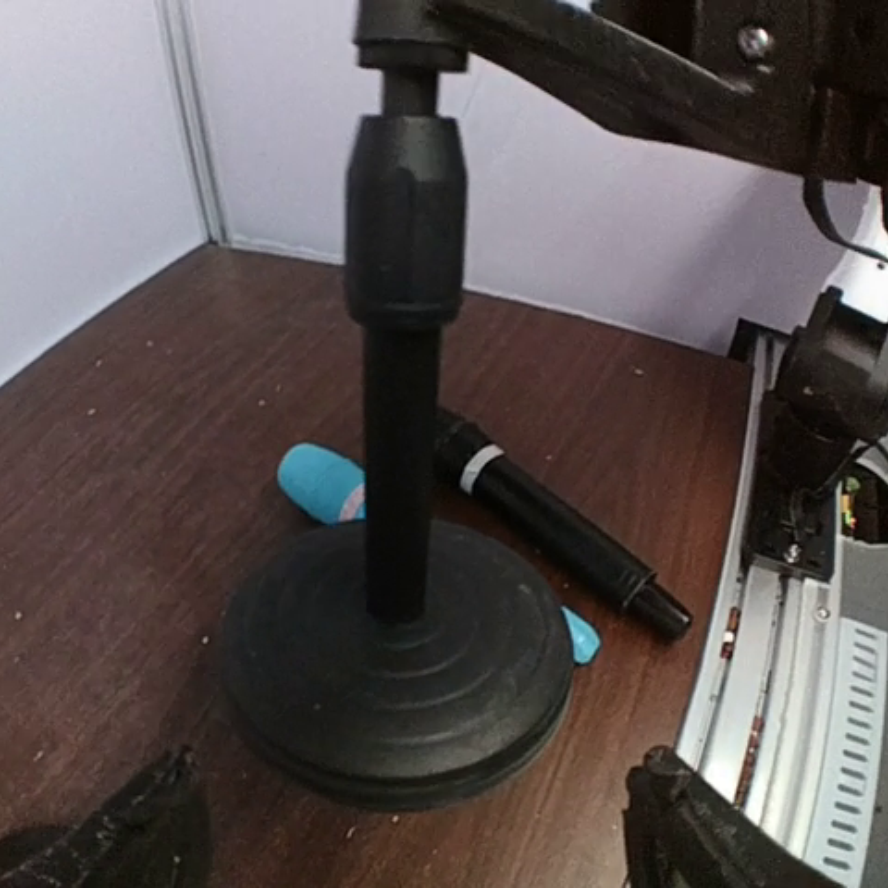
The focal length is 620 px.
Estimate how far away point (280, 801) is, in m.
0.286
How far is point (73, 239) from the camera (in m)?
0.639
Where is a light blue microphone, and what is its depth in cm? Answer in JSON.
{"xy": [319, 480], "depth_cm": 39.9}
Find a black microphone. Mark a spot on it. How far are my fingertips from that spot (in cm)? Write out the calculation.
Where the fingertips would meet: pixel (418, 785), depth ≈ 9.3 cm
Black microphone: pixel (467, 461), depth ≈ 41.2 cm
Ahead = object depth − fingertip depth = 41.2 − 9.3 = 31.9 cm
Right of the fingertips ≈ 3.6 cm
Down from the fingertips ≈ -5.4 cm
Distance = √(ahead² + right² + down²) = √(31.9² + 3.6² + (-5.4)²) = 32.6 cm
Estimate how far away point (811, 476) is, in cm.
38.1
